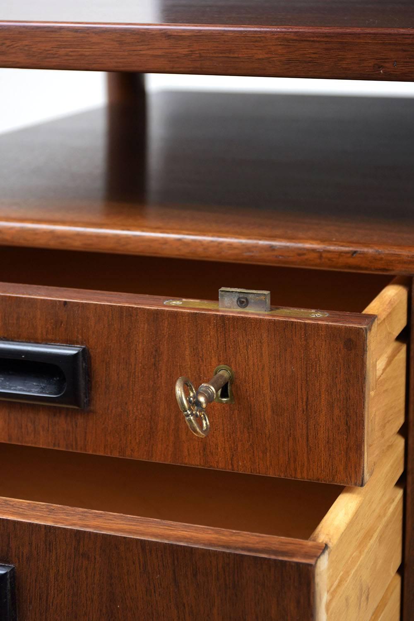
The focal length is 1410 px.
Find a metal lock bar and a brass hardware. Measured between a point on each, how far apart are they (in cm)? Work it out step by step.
Metal lock bar: pixel (244, 299), depth: about 57.7 cm
Brass hardware: pixel (248, 309), depth: about 57.7 cm
Offset across the image: about 0.4 cm
Depth offset = 57.7 - 57.7 = 0.0 cm
Total distance = sqrt(offset across the image^2 + depth offset^2) = sqrt(0.4^2 + 0.0^2) = 0.4 cm
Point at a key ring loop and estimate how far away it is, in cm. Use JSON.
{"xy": [192, 408], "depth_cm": 55.2}
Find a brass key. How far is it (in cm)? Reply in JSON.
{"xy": [202, 398], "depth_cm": 55.2}
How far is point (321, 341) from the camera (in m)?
0.559
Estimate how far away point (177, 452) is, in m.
0.594
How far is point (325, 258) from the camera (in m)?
0.622
